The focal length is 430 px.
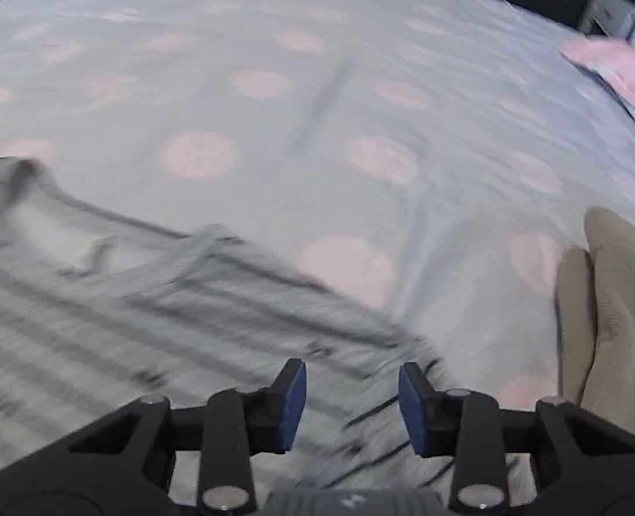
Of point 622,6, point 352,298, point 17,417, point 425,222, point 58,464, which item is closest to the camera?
point 58,464

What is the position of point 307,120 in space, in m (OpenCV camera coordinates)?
(-0.011, -0.139, 0.424)

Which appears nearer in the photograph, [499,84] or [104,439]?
[104,439]

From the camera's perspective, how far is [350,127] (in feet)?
1.392

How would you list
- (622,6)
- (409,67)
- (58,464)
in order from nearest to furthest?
(58,464) < (409,67) < (622,6)

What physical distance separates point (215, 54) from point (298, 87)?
5.35 inches

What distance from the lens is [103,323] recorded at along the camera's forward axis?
0.250 metres

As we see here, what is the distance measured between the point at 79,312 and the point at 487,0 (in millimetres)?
1134

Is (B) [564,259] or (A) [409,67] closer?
(B) [564,259]

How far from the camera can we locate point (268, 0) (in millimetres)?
664

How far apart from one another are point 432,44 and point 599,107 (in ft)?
1.013

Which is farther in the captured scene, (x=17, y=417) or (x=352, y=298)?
(x=352, y=298)

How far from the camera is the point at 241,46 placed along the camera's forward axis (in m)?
0.525

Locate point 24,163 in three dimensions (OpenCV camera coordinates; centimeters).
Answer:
(-27.2, -8.7, 32.4)

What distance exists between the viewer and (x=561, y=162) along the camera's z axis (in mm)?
448

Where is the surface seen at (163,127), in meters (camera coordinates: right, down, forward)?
(-0.152, -0.127, 0.393)

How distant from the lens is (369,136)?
41.9 cm

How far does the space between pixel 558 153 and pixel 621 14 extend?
106.5 cm

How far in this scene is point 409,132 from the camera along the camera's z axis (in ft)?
1.425

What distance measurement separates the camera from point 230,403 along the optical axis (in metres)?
0.092

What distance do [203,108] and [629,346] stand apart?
0.432 metres

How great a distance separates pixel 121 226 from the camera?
30.7 centimetres

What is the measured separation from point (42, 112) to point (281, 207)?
315 millimetres
